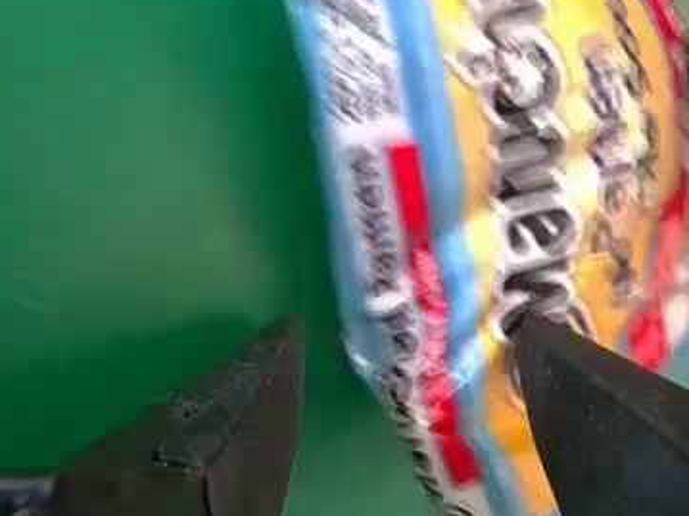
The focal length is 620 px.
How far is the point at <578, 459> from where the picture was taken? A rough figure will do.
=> Maybe 8cm.
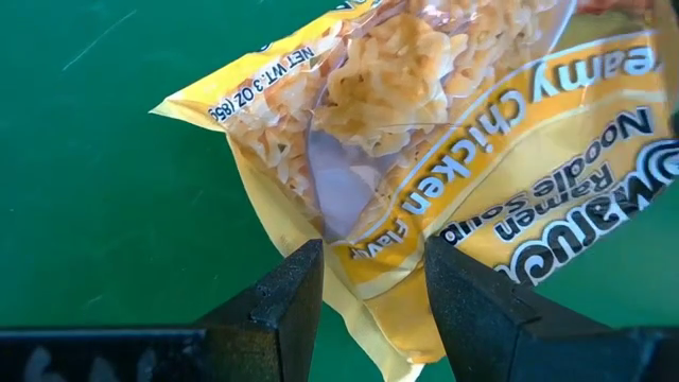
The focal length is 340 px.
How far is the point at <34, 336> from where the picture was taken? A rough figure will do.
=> Maybe 4cm.
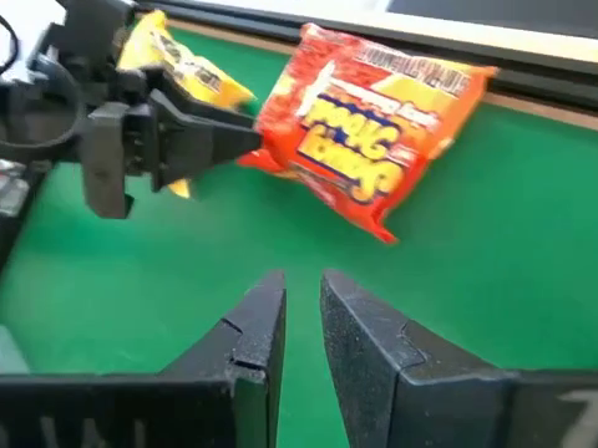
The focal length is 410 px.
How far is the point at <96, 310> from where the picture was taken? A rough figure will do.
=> Maybe 43cm.
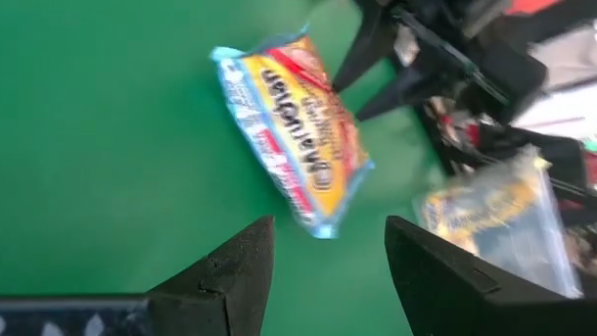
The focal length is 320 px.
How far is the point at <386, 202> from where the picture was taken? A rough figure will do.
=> Maybe 37cm.
